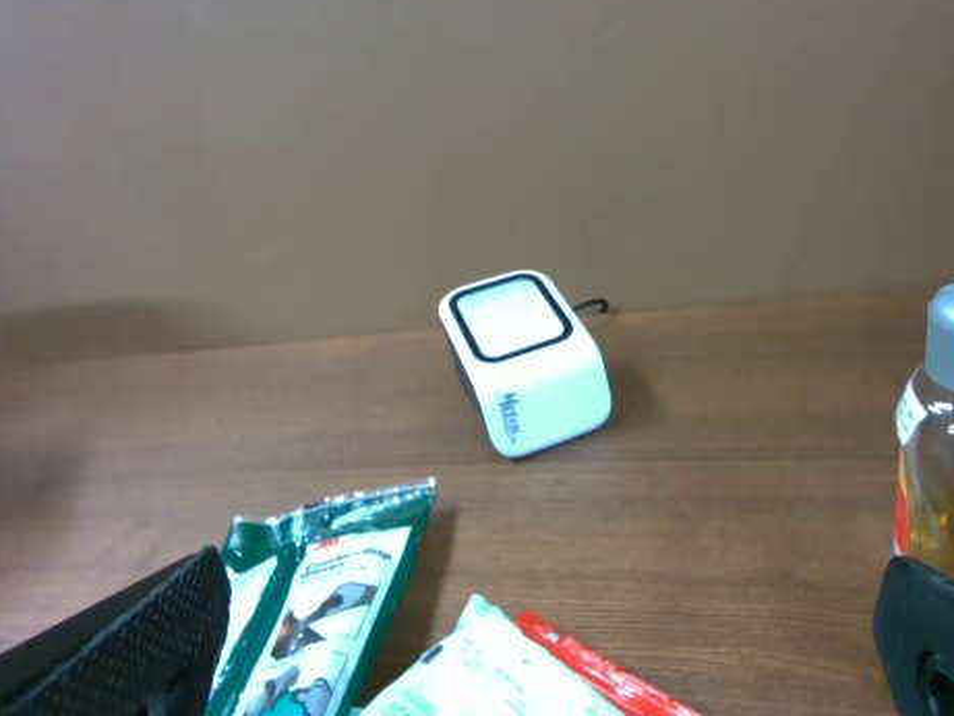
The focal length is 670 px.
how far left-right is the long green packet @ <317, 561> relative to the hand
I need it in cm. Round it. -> 13 cm left
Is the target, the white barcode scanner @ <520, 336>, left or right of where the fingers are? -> Left
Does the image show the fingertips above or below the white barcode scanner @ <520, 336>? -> Below
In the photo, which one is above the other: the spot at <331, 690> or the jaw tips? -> The jaw tips
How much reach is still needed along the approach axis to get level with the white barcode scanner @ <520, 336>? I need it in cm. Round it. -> Around 35 cm
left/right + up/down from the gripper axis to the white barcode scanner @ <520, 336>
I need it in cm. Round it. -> 2 cm left and 12 cm down
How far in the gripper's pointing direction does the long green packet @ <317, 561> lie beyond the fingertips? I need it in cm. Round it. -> Around 20 cm
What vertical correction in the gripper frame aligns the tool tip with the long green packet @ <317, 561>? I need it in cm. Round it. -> 18 cm down
